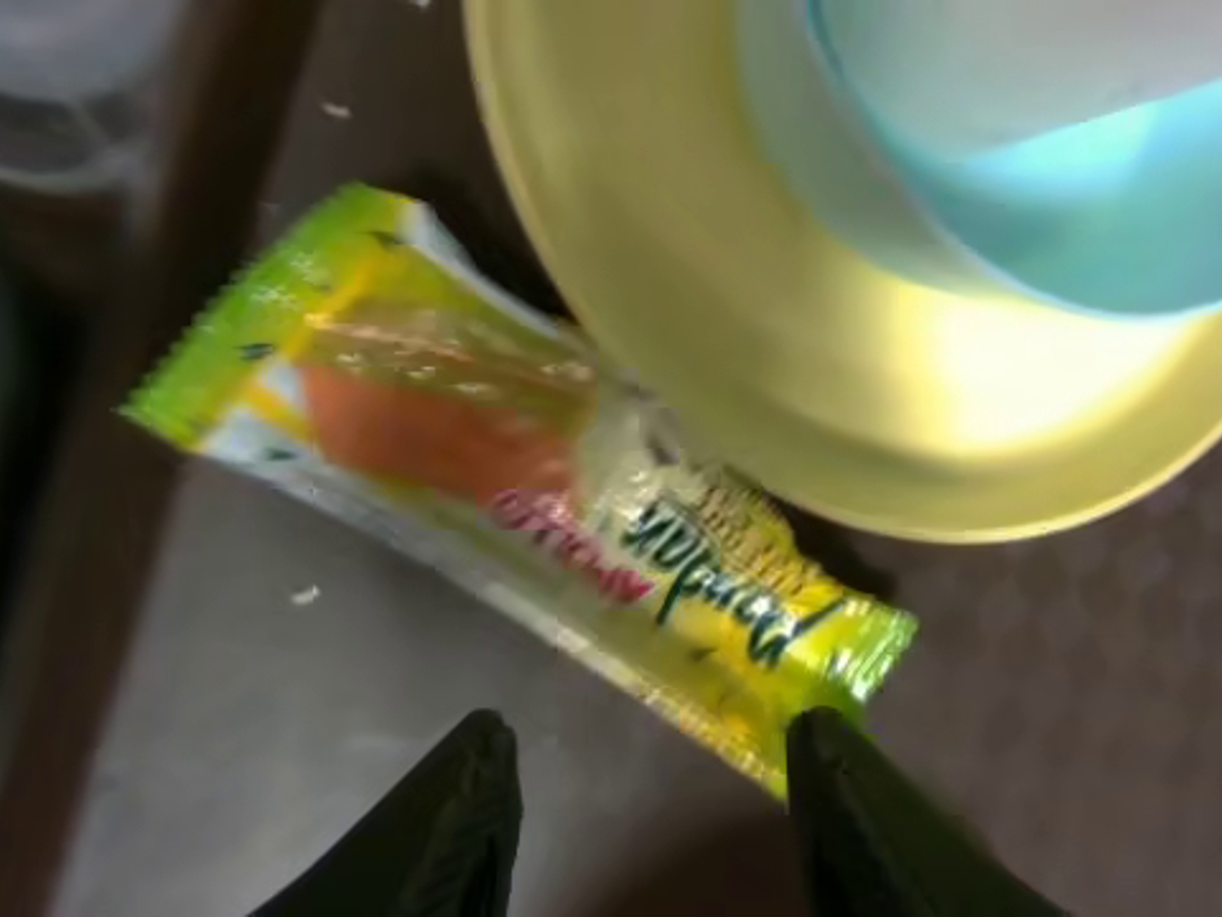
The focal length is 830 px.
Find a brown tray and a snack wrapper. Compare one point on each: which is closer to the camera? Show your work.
Brown tray: at (1177, 739), depth ≈ 19.2 cm
Snack wrapper: at (500, 485), depth ≈ 14.1 cm
Compare the depths: 14.1 < 19.2
Closer: snack wrapper
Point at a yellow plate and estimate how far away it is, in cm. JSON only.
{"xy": [894, 419], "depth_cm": 16.4}
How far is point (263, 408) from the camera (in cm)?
12.7
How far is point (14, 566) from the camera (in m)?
0.13
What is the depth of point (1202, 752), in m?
0.19
